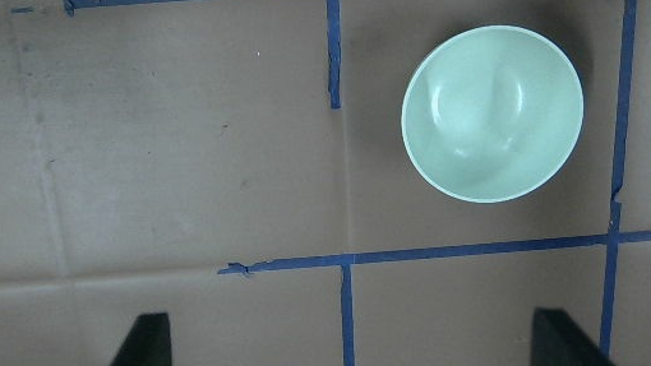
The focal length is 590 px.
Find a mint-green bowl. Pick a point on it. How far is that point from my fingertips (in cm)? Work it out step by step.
Where the fingertips would meet: pixel (348, 328), depth ~ 16.0 cm
Mint-green bowl: pixel (493, 101), depth ~ 48.6 cm
Forward = object depth - fingertip depth = 48.6 - 16.0 = 32.6 cm
Right of the fingertips ~ 14.1 cm
Down from the fingertips ~ -6.5 cm
Distance = sqrt(forward**2 + right**2 + down**2) = sqrt(32.6**2 + 14.1**2 + (-6.5)**2) = 36.1 cm
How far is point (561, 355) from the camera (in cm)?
12.9
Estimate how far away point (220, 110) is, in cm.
48.5
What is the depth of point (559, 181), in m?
0.510
